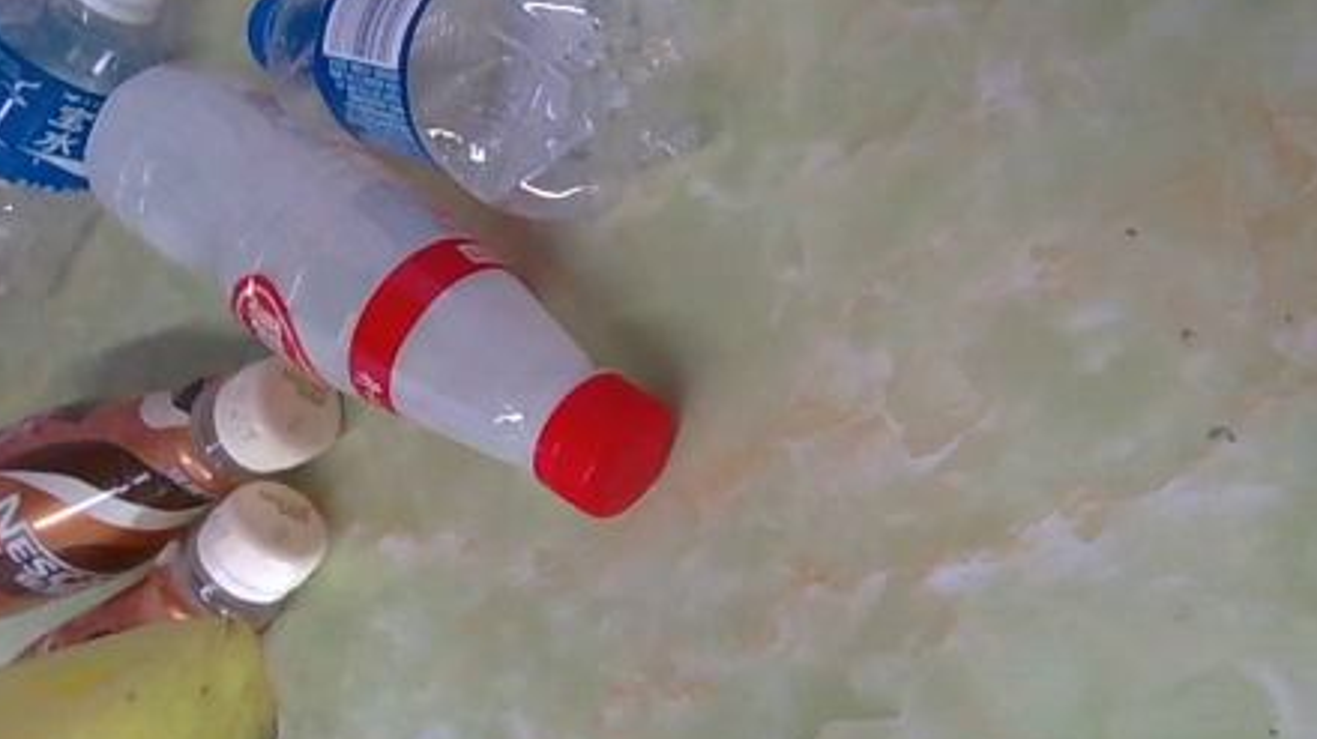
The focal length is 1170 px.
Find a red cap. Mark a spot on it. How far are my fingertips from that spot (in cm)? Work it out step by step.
Where the fingertips would meet: pixel (844, 661), depth ≈ 9.3 cm
Red cap: pixel (606, 444), depth ≈ 26.1 cm
Forward = object depth − fingertip depth = 26.1 − 9.3 = 16.8 cm
Right of the fingertips ≈ -5.0 cm
Down from the fingertips ≈ 1.7 cm
Distance = √(forward² + right² + down²) = √(16.8² + (-5.0)² + 1.7²) = 17.6 cm
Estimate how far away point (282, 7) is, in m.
0.317
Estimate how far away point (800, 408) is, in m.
0.263
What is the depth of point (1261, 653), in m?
0.204
